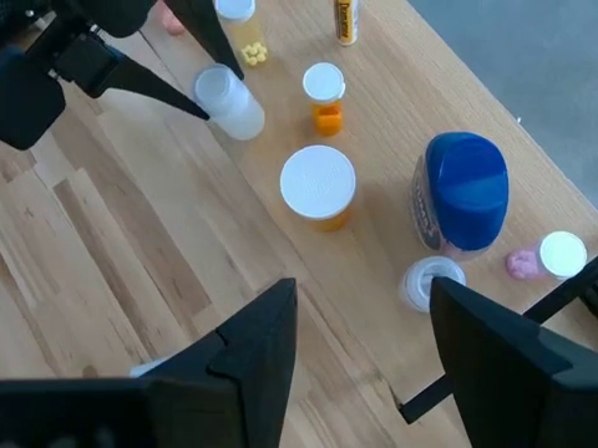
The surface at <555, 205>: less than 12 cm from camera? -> nope
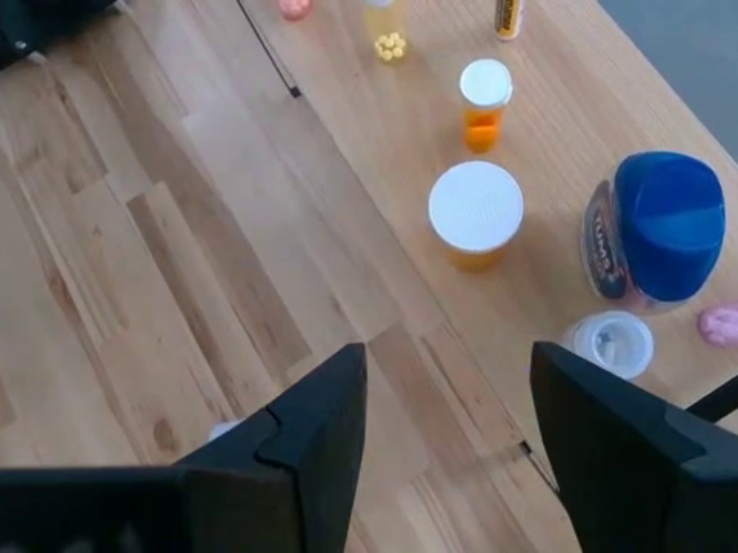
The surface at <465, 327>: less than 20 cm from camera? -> nope
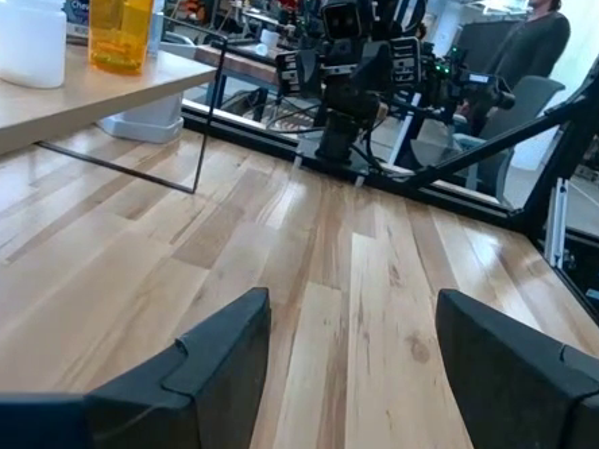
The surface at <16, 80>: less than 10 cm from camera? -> nope
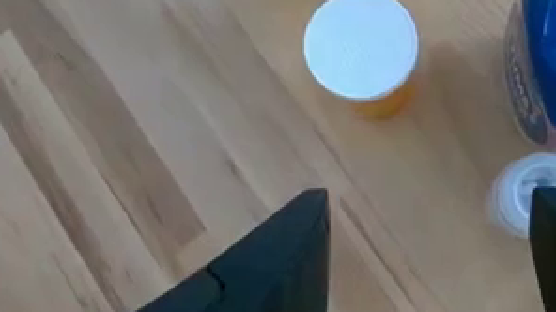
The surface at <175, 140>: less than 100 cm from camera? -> yep
